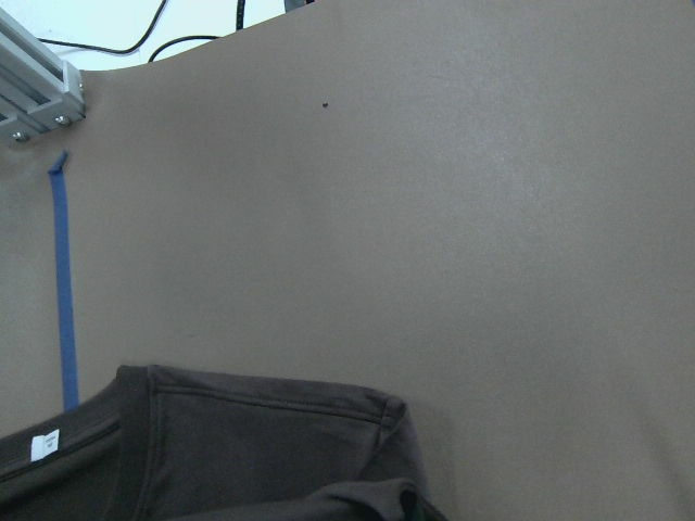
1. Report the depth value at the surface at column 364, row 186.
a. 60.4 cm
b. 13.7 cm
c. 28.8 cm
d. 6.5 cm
c
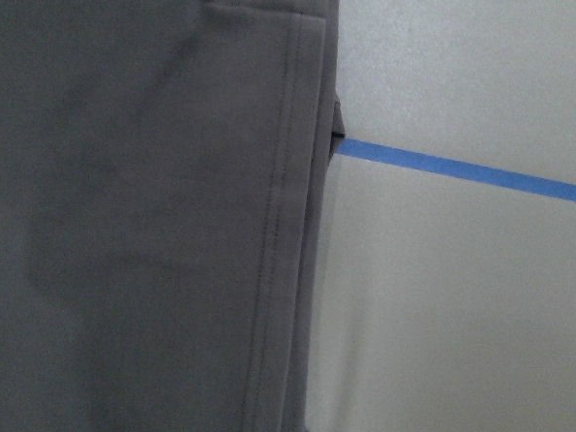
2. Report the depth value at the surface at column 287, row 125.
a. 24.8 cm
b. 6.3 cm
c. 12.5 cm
a
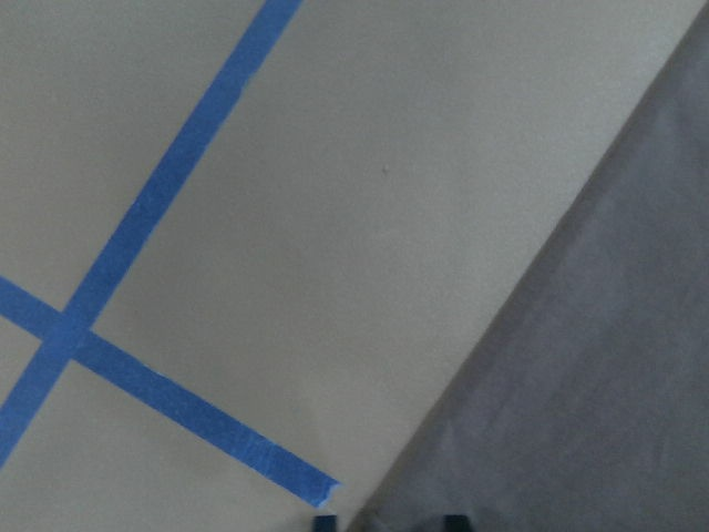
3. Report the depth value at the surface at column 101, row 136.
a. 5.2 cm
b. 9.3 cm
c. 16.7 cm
c
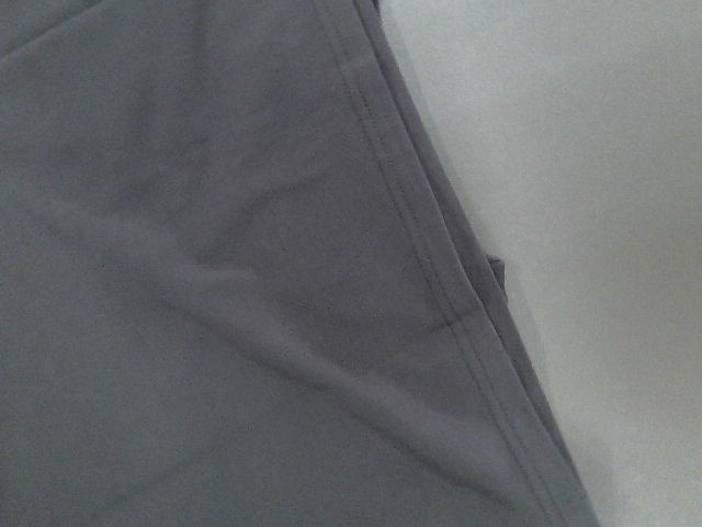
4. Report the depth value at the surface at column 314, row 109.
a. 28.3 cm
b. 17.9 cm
a
